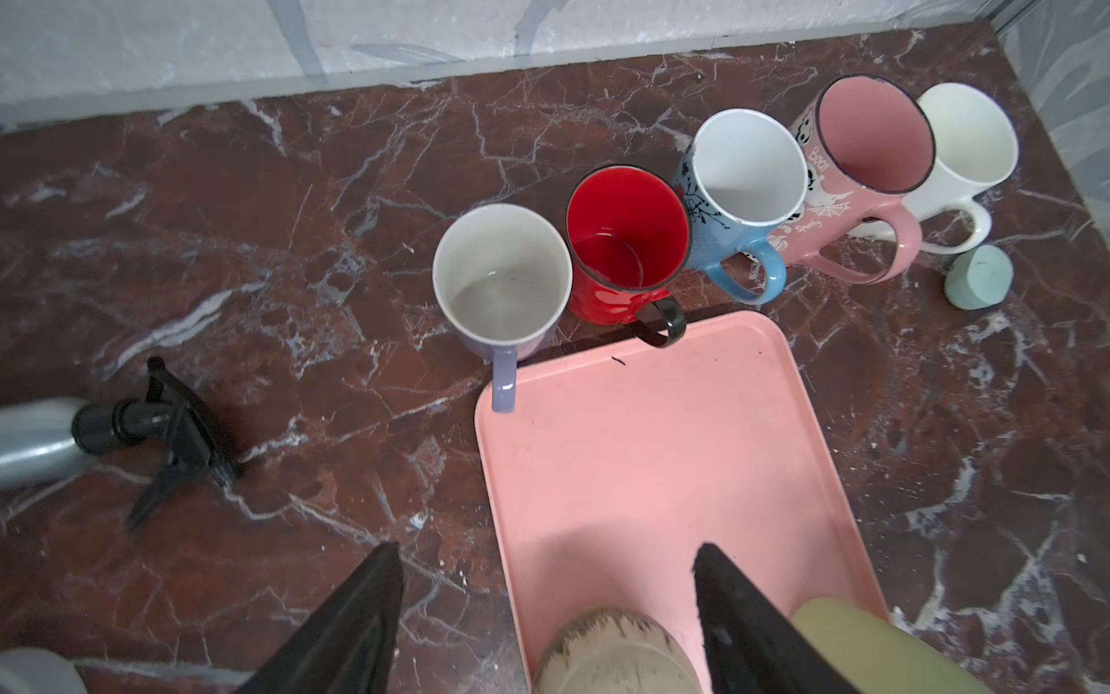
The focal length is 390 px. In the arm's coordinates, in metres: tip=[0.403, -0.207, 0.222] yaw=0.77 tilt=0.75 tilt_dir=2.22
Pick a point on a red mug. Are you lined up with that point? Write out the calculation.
Red mug: pixel (626, 213)
Going straight down, the gripper lands at: (518, 498)
Offset right in the image ≈ 0.080 m
Offset up in the image ≈ 0.201 m
Image right, in the arm's axes = (cos(yaw), sin(yaw)) = (cos(0.77), sin(0.77)) = (0.718, 0.696)
Image up, in the arm's axes = (-sin(yaw), cos(yaw)) = (-0.696, 0.718)
Move = offset right × image right + offset up × image up = 0.080 × (0.718, 0.696) + 0.201 × (-0.696, 0.718) = (-0.082, 0.200) m
Goal = tip + move = (0.403, -0.207) + (-0.082, 0.200) = (0.321, -0.007) m
Length of the move = √((-0.082)² + 0.200²) = 0.216 m
Lined up (within 0.02 m)? 0.216 ≥ 0.02, so no
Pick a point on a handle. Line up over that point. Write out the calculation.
Handle: pixel (503, 353)
Going straight down, the gripper lands at: (518, 498)
Offset right in the image ≈ -0.013 m
Offset up in the image ≈ 0.085 m
Image right, in the arm's axes = (cos(yaw), sin(yaw)) = (cos(0.77), sin(0.77)) = (0.718, 0.696)
Image up, in the arm's axes = (-sin(yaw), cos(yaw)) = (-0.696, 0.718)
Move = offset right × image right + offset up × image up = -0.013 × (0.718, 0.696) + 0.085 × (-0.696, 0.718) = (-0.068, 0.052) m
Goal = tip + move = (0.403, -0.207) + (-0.068, 0.052) = (0.335, -0.155) m
Length of the move = √((-0.068)² + 0.052²) = 0.086 m
Lined up to begin with (within 0.02 m)? 0.086 ≥ 0.02, so no
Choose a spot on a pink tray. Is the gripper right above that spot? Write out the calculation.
Pink tray: pixel (649, 456)
Going straight down, the gripper lands at: (518, 498)
Offset right in the image ≈ 0.104 m
Offset up in the image ≈ 0.028 m
Image right, in the arm's axes = (cos(yaw), sin(yaw)) = (cos(0.77), sin(0.77)) = (0.718, 0.696)
Image up, in the arm's axes = (-sin(yaw), cos(yaw)) = (-0.696, 0.718)
Move = offset right × image right + offset up × image up = 0.104 × (0.718, 0.696) + 0.028 × (-0.696, 0.718) = (0.055, 0.092) m
Goal = tip + move = (0.403, -0.207) + (0.055, 0.092) = (0.458, -0.115) m
Length of the move = √(0.055² + 0.092²) = 0.107 m
Lined up (within 0.02 m)? 0.107 ≥ 0.02, so no
